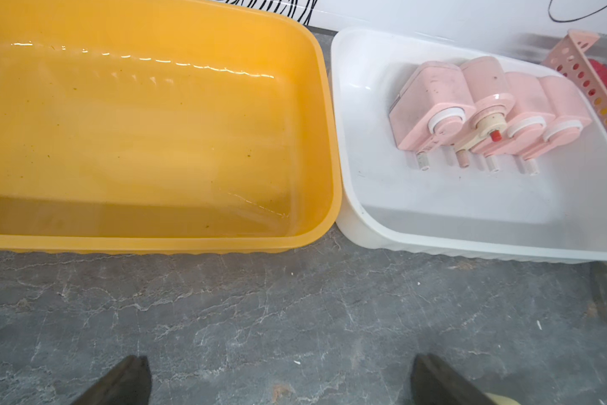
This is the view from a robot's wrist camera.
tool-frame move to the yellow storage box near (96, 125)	18.5cm to the left, 2.5cm up, 23.1cm forward
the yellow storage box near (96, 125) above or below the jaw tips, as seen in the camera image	above
